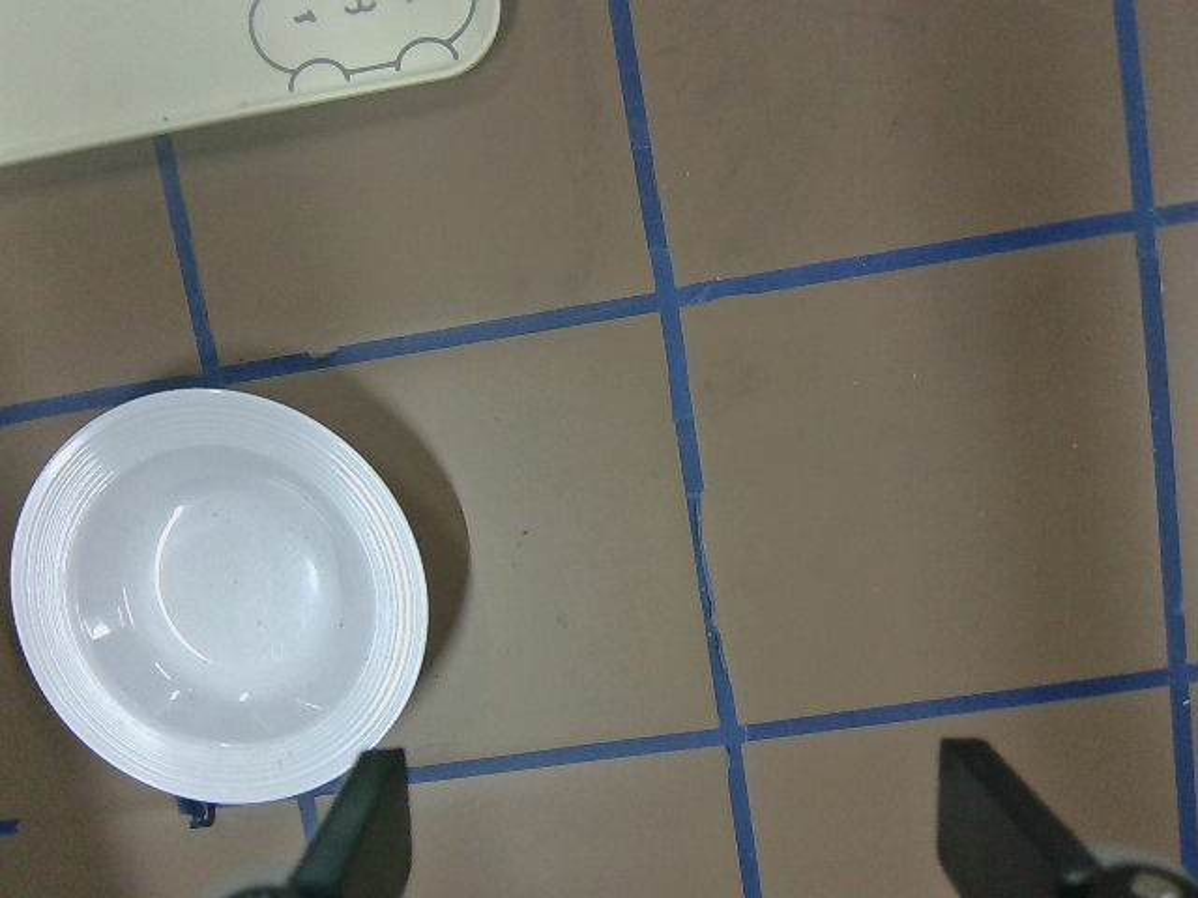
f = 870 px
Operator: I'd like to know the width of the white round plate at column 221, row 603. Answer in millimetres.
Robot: Side to side, the width of the white round plate at column 221, row 603 is about 222 mm.
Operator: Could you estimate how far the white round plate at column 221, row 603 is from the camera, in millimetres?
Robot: The camera sees the white round plate at column 221, row 603 at a depth of 477 mm.
